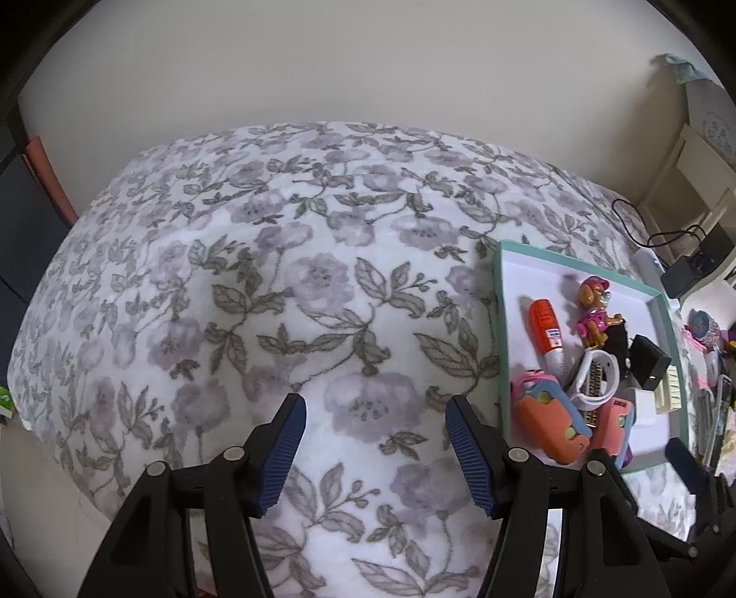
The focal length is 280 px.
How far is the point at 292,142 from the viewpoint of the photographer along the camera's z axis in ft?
1.314

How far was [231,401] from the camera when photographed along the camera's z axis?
0.689ft

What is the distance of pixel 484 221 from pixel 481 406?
21.7cm

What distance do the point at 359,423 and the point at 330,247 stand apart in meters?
0.178

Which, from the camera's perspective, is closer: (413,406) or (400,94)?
(413,406)

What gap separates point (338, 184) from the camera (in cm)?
33.1

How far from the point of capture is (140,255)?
0.937 ft

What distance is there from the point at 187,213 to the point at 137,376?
239mm

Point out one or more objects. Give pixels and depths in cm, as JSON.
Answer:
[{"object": "grey-and-lilac floral blanket", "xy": [276, 285], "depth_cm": 26.3}]

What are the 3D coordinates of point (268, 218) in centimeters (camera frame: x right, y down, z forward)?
(-12.4, -12.6, 30.4)

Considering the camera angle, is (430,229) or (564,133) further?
(564,133)

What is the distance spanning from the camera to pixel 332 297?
25.8 centimetres

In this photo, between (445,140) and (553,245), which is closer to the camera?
(553,245)

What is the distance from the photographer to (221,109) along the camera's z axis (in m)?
0.425

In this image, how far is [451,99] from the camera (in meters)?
0.378

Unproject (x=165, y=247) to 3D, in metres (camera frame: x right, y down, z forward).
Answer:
(-0.274, -0.101, 0.290)

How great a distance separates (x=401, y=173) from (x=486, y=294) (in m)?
0.211

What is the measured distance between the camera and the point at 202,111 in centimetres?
42.3
